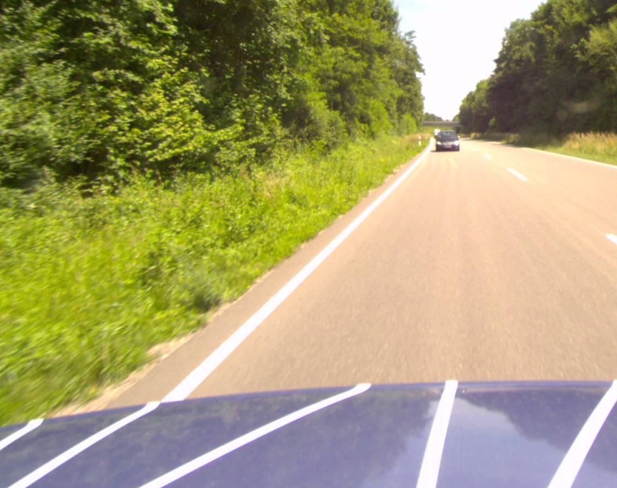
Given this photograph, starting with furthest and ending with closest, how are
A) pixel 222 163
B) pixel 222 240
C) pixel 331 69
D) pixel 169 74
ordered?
pixel 331 69, pixel 222 163, pixel 169 74, pixel 222 240

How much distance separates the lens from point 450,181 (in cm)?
1486

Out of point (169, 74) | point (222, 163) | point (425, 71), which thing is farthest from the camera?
point (425, 71)

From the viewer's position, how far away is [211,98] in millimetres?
14288

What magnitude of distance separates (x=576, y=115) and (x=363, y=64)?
18.6 metres

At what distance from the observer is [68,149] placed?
995cm

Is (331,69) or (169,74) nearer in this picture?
(169,74)

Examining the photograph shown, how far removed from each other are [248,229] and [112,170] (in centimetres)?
354

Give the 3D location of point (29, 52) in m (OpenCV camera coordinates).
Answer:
(-4.15, -3.03, 8.78)

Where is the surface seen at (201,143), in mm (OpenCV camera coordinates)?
(-2286, -2331, 12248)

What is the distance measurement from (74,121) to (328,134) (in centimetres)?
1480

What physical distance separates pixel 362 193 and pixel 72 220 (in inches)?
268

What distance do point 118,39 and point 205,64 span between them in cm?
479

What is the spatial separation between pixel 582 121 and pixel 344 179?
28353 millimetres

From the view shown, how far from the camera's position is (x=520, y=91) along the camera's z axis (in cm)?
6847

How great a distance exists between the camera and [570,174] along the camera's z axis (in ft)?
48.8

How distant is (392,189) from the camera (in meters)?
13.9

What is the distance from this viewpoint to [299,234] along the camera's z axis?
8950 mm

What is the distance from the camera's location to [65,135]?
9.41 meters

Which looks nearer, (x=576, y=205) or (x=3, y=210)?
(x=3, y=210)

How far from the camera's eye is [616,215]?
7.81 metres

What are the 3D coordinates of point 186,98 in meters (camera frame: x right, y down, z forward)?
(-2.73, -3.43, 12.51)

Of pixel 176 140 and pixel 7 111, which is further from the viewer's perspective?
pixel 176 140
